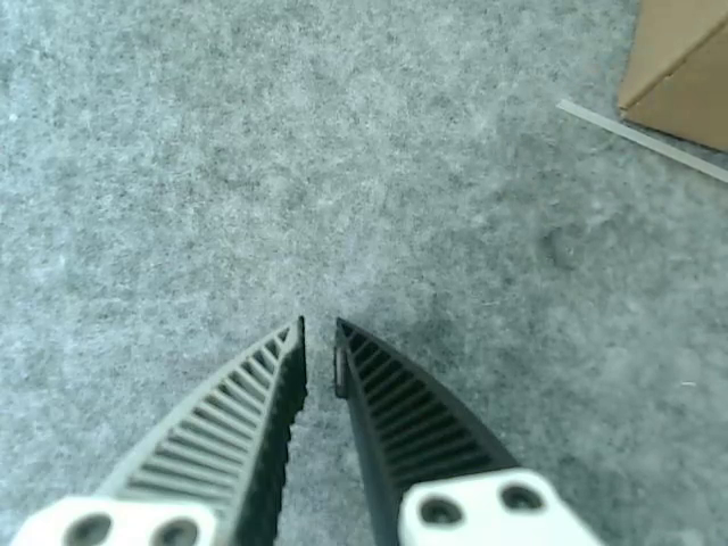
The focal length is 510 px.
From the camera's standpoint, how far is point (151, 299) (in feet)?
0.46

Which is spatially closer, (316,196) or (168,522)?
(168,522)

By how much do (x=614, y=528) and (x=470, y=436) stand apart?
77 mm

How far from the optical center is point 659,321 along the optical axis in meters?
0.15

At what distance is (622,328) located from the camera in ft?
0.47

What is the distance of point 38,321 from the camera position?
0.14m

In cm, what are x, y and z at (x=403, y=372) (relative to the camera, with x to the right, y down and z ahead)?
(0.8, 2.0, 10.7)

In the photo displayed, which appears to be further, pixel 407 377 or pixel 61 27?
pixel 61 27

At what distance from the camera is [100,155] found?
146 millimetres

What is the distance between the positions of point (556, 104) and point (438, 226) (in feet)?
0.18

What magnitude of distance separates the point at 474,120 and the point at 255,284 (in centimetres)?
8.1

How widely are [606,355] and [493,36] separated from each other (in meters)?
0.10

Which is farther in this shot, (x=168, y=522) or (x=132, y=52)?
(x=132, y=52)

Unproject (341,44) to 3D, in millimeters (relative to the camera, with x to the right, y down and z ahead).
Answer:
(-6, -71, 156)

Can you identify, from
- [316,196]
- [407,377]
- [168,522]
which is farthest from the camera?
[316,196]

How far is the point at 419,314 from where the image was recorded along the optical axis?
142 millimetres

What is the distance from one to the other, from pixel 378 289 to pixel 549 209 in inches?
2.20

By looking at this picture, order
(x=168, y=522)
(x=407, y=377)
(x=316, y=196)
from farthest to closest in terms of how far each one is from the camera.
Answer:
(x=316, y=196) → (x=407, y=377) → (x=168, y=522)

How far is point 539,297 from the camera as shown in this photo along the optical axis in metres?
0.14

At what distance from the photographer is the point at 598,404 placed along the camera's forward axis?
141 millimetres

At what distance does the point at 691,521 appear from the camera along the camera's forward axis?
0.448 ft

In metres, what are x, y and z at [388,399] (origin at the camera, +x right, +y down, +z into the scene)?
(0.005, 0.024, 0.101)
